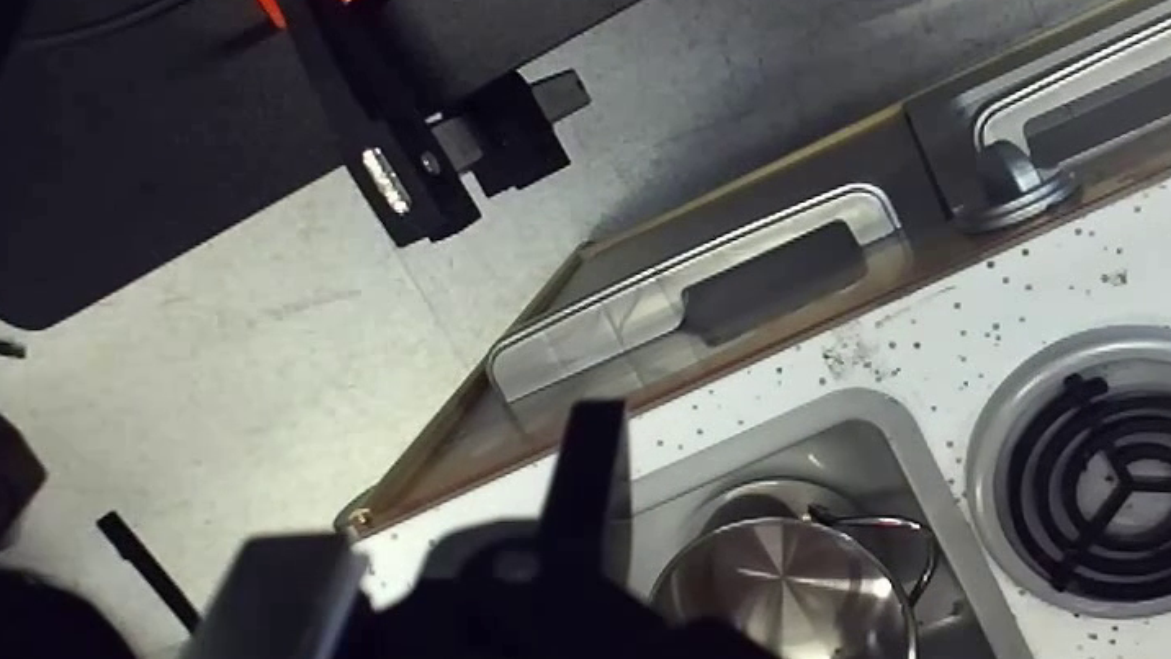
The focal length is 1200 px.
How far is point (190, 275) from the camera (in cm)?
118.1
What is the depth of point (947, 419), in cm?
53.1
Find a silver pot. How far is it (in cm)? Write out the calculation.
Pixel: (771, 574)
Edges: (708, 530), (916, 629)
Apparent span = √((916 − 708)² + (629 − 530)²) = 230 px
Physical span ≈ 11.2 cm
Distance from the camera = focal length × physical span ÷ apparent span = 1200 × 11.2 ÷ 230 = 58.4 cm
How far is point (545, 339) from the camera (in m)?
0.704
